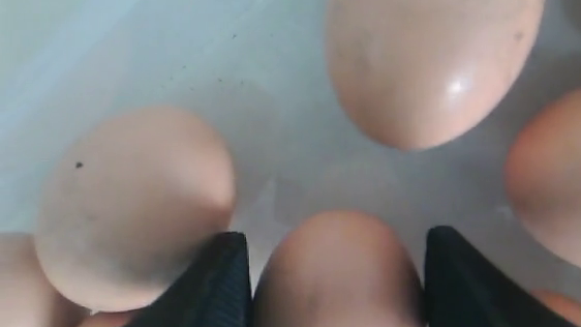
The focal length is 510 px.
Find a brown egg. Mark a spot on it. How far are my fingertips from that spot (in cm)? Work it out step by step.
Where the fingertips would meet: at (336, 269), depth ≈ 12.0 cm
Brown egg: at (338, 324), depth ≈ 10.1 cm
Forward = object depth − fingertip depth = 10.1 − 12.0 = -1.9 cm
Right of the fingertips ≈ 0.0 cm
Down from the fingertips ≈ 0.5 cm
Total distance = √(forward² + right² + down²) = √((-1.9)² + 0.0² + 0.5²) = 2.0 cm
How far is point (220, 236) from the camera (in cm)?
11.3
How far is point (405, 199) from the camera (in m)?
0.15
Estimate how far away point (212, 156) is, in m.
0.12
